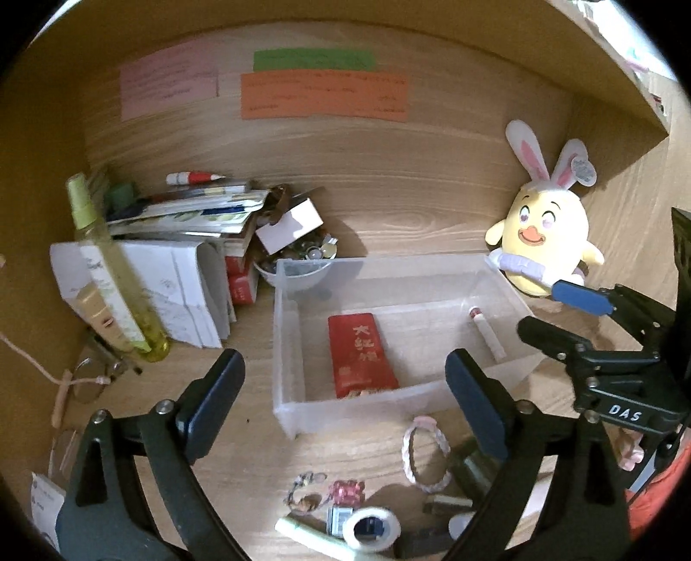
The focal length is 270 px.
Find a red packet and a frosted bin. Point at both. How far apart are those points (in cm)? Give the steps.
Red packet: pixel (361, 365), depth ≈ 24.2 cm
Frosted bin: pixel (421, 298), depth ≈ 33.7 cm
Gap in the image plane ≈ 10.1 cm
Depth gap = 33.7 - 24.2 = 9.5 cm
Total distance = √(gap in the image plane² + depth gap²) = √(10.1² + 9.5²) = 13.9 cm
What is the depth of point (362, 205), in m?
0.367
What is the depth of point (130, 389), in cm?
20.7
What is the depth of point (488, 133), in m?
0.312
